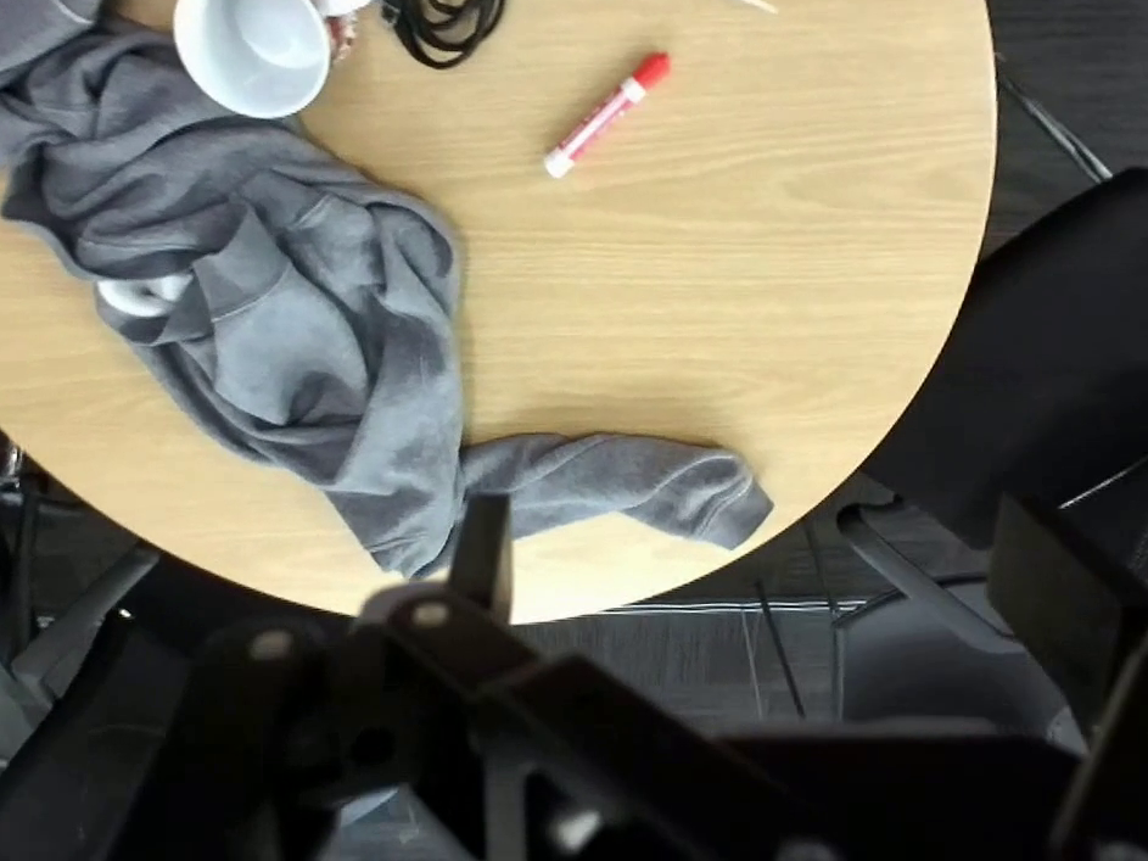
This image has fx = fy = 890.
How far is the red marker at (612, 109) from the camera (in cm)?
64.0
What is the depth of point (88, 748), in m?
1.250
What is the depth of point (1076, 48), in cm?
139.1
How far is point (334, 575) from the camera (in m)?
0.976
